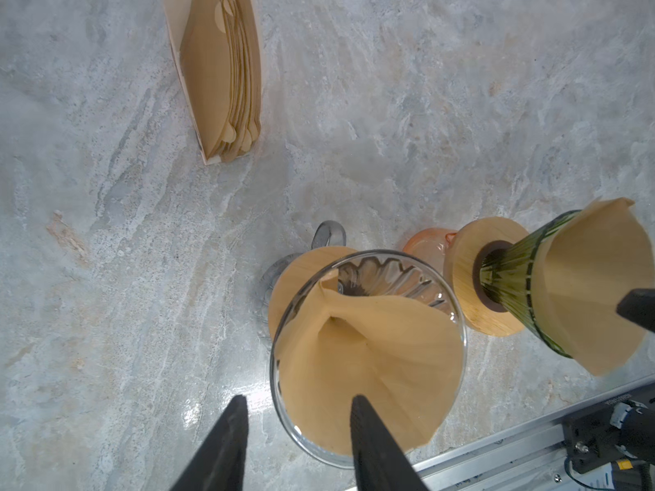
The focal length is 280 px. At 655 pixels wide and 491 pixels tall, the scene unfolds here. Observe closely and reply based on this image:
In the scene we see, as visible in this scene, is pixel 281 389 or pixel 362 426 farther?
pixel 281 389

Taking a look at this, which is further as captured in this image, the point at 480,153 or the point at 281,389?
the point at 480,153

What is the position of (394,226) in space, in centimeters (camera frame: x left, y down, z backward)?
(-8.0, -2.1, -34.9)

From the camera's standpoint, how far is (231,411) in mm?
81

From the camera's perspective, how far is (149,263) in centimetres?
26.4

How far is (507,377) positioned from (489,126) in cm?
31.6

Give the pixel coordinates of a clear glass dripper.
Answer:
(383, 272)

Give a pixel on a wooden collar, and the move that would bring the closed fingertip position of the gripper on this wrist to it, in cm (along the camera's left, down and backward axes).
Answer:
(468, 255), offset (-13.2, -4.5, -16.1)

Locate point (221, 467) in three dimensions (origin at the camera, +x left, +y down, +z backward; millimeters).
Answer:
(25, 49, -61)

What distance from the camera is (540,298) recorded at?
18.6 centimetres

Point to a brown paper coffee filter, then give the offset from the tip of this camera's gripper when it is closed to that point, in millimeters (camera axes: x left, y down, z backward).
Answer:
[375,340], offset (-41, 7, -95)

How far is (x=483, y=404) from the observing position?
14.71 inches

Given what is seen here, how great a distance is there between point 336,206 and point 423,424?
22.5 cm

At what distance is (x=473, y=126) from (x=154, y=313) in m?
0.445

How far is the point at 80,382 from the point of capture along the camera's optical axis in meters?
0.240

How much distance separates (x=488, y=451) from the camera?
372 mm

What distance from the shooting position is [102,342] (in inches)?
9.73

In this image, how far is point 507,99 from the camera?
412mm

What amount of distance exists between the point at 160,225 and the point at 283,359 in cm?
22.0

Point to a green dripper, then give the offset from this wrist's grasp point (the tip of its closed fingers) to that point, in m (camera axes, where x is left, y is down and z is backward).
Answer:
[519,280], offset (-0.141, -0.030, -0.110)

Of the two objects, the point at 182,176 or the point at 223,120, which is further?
the point at 182,176
